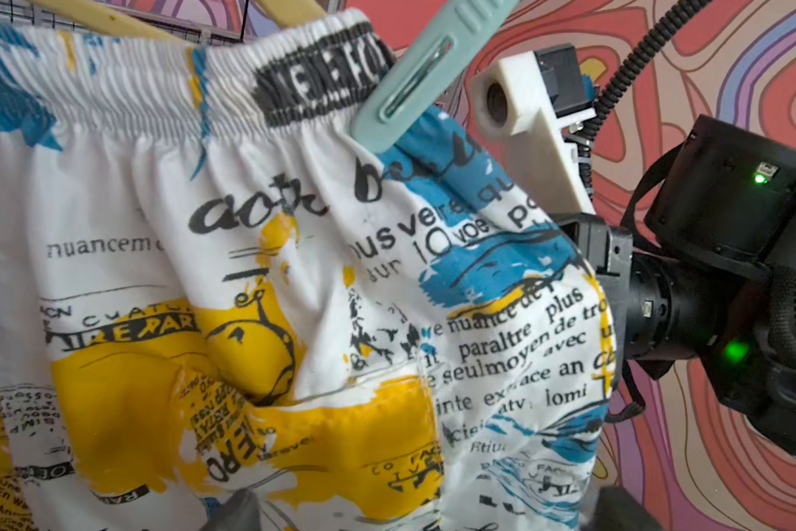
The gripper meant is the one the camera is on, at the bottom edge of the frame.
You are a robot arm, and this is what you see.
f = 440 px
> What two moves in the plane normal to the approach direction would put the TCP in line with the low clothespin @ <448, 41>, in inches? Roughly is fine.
right: 0 and up: 3
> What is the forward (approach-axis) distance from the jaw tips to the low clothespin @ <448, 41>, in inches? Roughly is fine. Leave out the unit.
2
